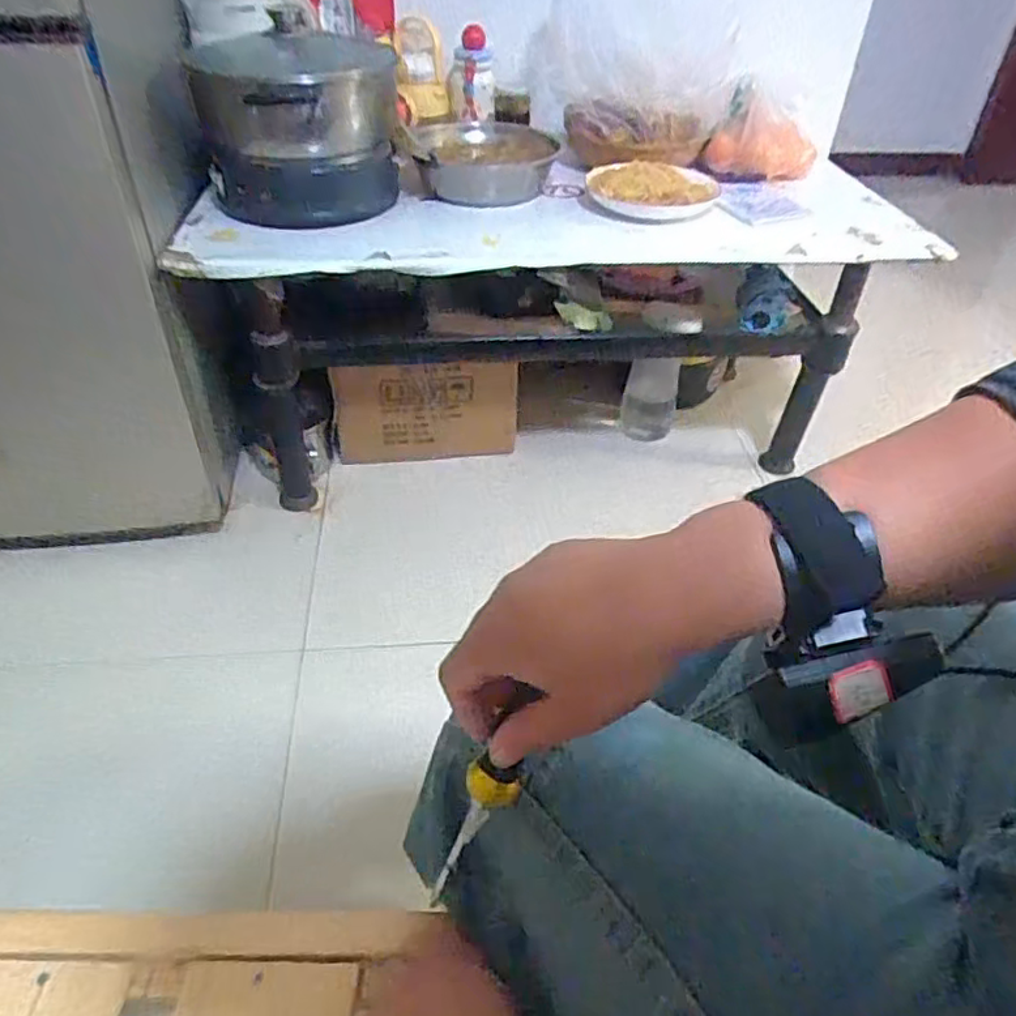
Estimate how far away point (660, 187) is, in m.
1.099
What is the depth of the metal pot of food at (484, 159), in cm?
113.1
